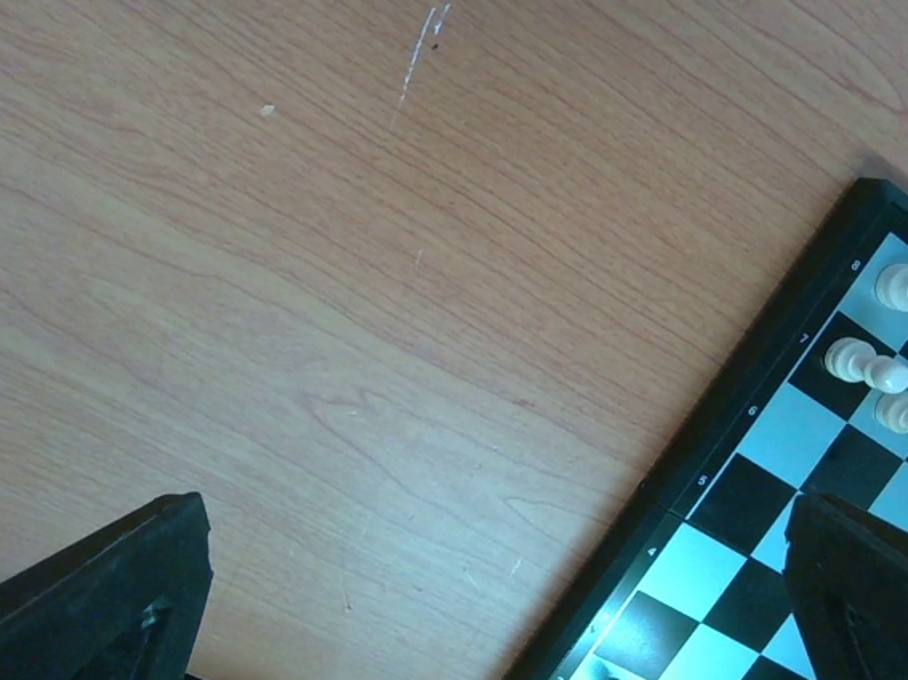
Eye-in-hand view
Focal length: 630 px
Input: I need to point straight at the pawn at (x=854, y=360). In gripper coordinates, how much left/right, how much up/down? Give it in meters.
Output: right by 0.125 m and down by 0.037 m
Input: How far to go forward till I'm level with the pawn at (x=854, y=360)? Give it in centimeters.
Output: about 11.9 cm
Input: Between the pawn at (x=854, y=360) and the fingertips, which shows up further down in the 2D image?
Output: the fingertips
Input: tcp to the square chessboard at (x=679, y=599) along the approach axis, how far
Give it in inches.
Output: about 3.9 in
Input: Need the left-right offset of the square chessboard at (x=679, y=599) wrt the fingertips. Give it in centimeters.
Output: right by 7.1 cm
